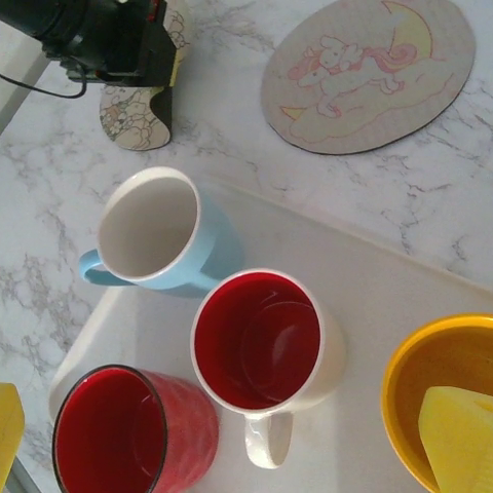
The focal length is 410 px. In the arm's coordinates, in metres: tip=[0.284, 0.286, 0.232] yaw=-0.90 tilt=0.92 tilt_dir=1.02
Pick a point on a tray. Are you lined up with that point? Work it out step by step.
Tray: at (383, 278)
Spot straight below the gripper: (351, 419)
Offset right in the picture ≈ 0.034 m
Offset up in the picture ≈ 0.094 m
Picture right, in the arm's axes = (cos(yaw), sin(yaw)) = (cos(-0.90), sin(-0.90)) = (0.622, -0.783)
Picture up, in the arm's axes = (-sin(yaw), cos(yaw)) = (0.783, 0.622)
Move = offset right * picture right + offset up * picture up = 0.034 * (0.622, -0.783) + 0.094 * (0.783, 0.622) = (0.095, 0.032) m
New position = tip + move = (0.284, 0.286) + (0.095, 0.032) = (0.379, 0.318) m
Length of the move = sqrt(0.095^2 + 0.032^2) = 0.100 m
Lined up (within 0.02 m)? 0.100 >= 0.02, so no
